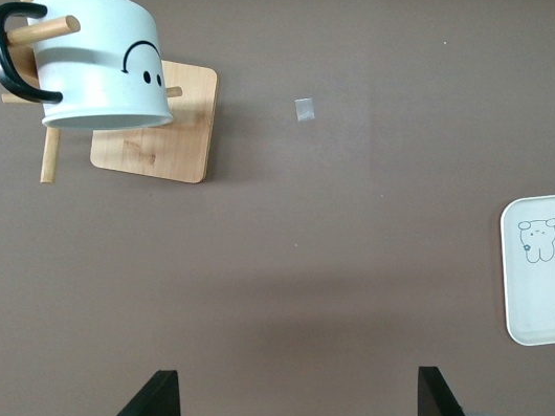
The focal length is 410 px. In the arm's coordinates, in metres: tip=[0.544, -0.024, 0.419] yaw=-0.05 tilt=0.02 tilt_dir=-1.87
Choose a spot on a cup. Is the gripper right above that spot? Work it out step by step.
Cup: at (98, 72)
Going straight down, the gripper lands at: (321, 235)
Offset right in the image ≈ -0.147 m
Offset up in the image ≈ 0.157 m
Image right, in the arm's axes = (cos(yaw), sin(yaw)) = (cos(-0.05), sin(-0.05)) = (0.999, -0.050)
Image up, in the arm's axes = (-sin(yaw), cos(yaw)) = (0.050, 0.999)
Move = offset right × image right + offset up × image up = -0.147 × (0.999, -0.050) + 0.157 × (0.050, 0.999) = (-0.139, 0.164) m
New position = tip + move = (0.544, -0.024) + (-0.139, 0.164) = (0.405, 0.140) m
Distance to move = √((-0.139)² + 0.164²) = 0.215 m
Lined up (within 0.02 m)? 0.215 ≥ 0.02, so no
